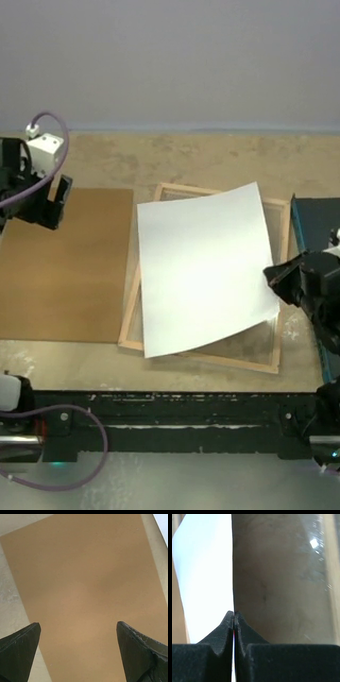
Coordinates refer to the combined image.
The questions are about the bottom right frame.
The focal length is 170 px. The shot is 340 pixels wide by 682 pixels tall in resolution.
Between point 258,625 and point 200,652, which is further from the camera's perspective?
point 258,625

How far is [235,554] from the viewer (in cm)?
31.9

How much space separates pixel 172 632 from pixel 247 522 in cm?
35.9

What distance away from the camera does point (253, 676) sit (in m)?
0.03

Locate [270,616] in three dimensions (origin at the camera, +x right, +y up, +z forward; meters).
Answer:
(0.023, -0.031, 0.285)

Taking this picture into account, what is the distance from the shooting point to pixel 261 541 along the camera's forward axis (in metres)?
0.29

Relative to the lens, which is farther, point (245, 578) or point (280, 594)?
point (245, 578)

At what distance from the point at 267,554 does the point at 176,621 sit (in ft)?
1.05

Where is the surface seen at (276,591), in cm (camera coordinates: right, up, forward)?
(3.1, 1.1, 27.6)

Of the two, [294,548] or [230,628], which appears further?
[294,548]

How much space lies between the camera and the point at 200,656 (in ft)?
0.10

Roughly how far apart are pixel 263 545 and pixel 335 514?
0.11m

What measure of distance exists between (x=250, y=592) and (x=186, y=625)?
0.711 ft

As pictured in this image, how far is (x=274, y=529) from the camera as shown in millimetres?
272

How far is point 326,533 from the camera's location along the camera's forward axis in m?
0.23

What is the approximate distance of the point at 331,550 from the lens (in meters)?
0.23

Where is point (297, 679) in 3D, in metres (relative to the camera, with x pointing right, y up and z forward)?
(0.007, -0.014, 0.031)

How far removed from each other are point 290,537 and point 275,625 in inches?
5.37

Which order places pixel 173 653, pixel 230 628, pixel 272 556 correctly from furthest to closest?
pixel 272 556, pixel 230 628, pixel 173 653

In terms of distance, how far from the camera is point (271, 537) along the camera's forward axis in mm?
276

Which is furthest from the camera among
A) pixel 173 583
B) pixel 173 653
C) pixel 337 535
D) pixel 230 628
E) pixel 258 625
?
pixel 173 583

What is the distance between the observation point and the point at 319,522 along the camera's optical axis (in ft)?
0.77
